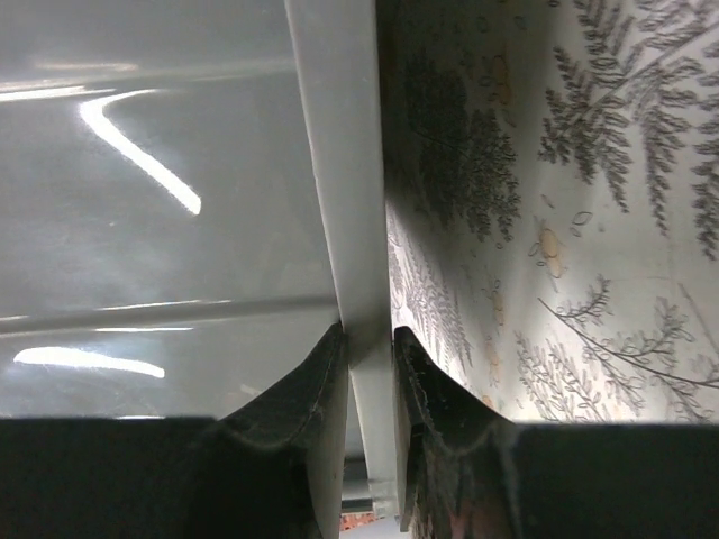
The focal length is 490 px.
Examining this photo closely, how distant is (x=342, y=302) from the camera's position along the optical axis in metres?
0.132

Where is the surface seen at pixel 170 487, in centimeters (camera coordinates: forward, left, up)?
(3.1, 1.2, -1.4)

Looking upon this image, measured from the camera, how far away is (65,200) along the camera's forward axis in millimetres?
133

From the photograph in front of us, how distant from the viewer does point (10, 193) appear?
5.17 inches

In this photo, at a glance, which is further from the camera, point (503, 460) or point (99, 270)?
point (99, 270)

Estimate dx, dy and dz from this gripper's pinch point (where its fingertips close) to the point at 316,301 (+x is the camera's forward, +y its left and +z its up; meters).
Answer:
(0.005, 0.017, 0.010)

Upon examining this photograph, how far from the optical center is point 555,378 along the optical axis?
0.565 ft

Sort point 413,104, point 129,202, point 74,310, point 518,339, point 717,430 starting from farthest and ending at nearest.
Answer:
point 413,104
point 518,339
point 74,310
point 129,202
point 717,430

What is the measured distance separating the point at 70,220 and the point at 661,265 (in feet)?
0.499

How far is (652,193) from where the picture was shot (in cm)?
10.4

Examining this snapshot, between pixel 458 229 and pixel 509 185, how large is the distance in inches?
2.63

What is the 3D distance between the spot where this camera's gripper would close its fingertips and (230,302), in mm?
46

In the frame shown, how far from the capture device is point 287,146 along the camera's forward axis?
0.120 m

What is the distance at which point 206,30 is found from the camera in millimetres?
103

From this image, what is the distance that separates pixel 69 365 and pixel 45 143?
0.094 metres

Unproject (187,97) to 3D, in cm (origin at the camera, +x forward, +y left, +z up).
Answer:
(11.4, 4.0, 4.0)

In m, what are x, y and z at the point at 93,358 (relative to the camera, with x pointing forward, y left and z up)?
(0.178, 0.096, -0.032)

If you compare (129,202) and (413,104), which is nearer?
(129,202)

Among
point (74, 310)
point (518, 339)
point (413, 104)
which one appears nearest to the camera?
point (74, 310)

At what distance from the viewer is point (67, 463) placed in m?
0.032

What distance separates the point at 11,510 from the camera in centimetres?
3.1

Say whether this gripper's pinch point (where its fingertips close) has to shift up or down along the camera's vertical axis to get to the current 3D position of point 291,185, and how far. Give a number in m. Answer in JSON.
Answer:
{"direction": "up", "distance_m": 0.042}

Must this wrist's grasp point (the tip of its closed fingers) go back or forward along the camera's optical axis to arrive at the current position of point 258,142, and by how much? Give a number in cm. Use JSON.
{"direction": "back", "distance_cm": 2.8}

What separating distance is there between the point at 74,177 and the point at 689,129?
0.143m

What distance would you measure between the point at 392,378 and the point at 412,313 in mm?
271

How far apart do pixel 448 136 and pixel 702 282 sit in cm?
14.5

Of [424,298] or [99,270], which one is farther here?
[424,298]
